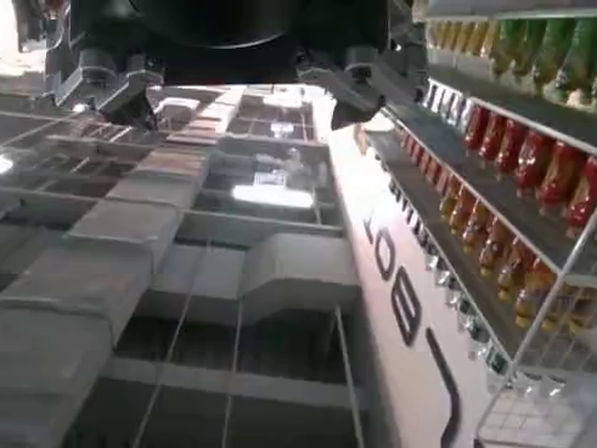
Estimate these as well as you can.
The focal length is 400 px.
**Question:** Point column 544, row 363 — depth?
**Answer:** Approximately 0.834 metres

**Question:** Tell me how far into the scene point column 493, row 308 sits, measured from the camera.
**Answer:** Approximately 0.956 metres

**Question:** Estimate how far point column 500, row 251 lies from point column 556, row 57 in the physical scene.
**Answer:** Approximately 0.416 metres

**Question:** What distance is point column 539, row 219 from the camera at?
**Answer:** Approximately 0.864 metres

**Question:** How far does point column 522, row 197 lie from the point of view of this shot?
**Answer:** Approximately 0.945 metres

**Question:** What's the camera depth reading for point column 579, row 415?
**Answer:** Approximately 0.906 metres

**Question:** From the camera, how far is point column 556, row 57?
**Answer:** Approximately 0.849 metres

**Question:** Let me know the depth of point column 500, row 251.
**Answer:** Approximately 0.962 metres

